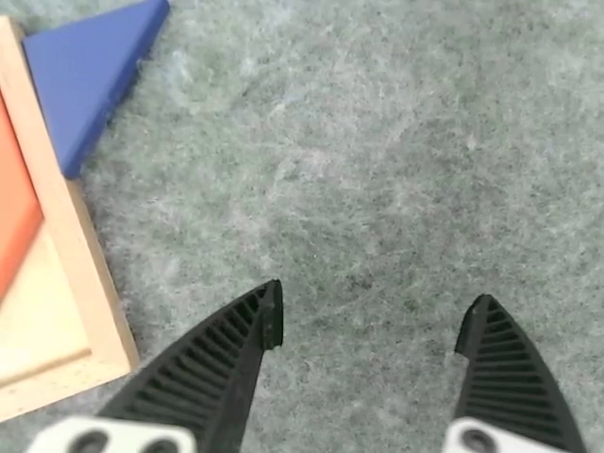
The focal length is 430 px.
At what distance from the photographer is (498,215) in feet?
0.514

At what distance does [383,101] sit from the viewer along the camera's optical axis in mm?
156

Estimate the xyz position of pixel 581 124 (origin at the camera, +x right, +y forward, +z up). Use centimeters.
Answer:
(10.6, 16.0, 3.6)

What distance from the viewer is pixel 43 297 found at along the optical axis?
0.146m

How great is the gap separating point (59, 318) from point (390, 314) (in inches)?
4.47

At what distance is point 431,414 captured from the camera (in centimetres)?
15.2

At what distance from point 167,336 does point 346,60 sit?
0.117 meters

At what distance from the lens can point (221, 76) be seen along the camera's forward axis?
0.153 meters

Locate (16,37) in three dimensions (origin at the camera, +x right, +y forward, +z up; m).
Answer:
(-0.095, 0.145, 0.062)

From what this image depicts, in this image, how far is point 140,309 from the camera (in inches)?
5.82

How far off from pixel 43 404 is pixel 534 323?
0.558 ft

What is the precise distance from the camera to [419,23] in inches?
6.23

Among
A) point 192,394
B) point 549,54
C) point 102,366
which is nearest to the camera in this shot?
point 192,394

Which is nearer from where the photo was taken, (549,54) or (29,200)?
(29,200)

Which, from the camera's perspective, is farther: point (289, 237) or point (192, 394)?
point (289, 237)

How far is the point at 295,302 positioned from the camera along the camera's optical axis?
0.151 meters

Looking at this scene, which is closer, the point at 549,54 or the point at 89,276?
the point at 89,276

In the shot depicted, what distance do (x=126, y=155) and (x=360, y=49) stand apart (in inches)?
3.61

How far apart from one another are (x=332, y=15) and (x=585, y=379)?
162 millimetres

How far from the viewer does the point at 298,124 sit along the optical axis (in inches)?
6.06

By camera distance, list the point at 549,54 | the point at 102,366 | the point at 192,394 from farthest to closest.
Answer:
the point at 549,54, the point at 102,366, the point at 192,394

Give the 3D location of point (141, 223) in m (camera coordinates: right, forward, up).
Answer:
(-0.054, 0.149, -0.001)

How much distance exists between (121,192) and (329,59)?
3.46 inches
